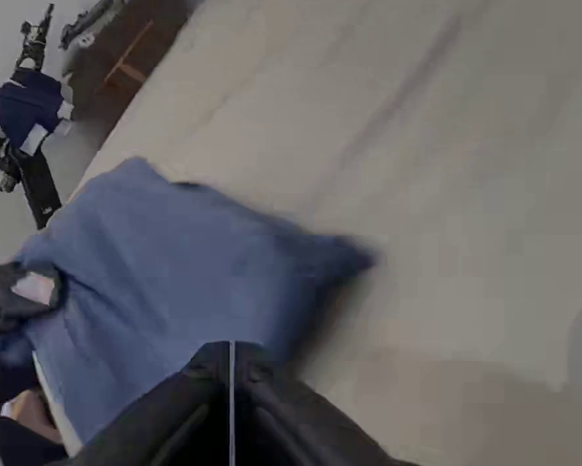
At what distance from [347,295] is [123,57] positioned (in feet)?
4.86

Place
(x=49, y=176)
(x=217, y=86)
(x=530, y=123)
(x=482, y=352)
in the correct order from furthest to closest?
(x=49, y=176) → (x=217, y=86) → (x=530, y=123) → (x=482, y=352)

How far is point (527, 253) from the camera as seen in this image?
14.0cm

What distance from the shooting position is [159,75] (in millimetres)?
950

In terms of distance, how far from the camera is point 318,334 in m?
0.20

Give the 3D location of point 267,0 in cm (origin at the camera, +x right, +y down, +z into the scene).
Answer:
(-3.1, -41.1, 57.9)

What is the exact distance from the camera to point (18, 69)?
1103 mm

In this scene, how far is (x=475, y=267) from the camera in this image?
0.15 metres

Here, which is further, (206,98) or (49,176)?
(49,176)

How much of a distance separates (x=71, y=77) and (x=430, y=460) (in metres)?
1.86

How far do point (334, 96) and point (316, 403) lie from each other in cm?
26.2

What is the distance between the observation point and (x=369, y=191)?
0.22m

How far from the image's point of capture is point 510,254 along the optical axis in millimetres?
146

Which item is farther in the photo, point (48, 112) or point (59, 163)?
point (59, 163)

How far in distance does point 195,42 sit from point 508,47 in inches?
32.20

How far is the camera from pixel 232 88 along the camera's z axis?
0.46 meters

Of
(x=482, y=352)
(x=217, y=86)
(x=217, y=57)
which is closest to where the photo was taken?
(x=482, y=352)

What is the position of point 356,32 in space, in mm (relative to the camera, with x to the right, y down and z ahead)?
(68, -185, 316)

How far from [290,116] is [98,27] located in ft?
5.11

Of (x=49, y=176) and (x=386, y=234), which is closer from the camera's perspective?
(x=386, y=234)

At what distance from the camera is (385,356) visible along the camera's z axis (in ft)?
0.54

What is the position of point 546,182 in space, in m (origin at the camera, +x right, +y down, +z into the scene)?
(0.118, -0.019, 0.146)

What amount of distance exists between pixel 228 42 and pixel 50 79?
1020mm
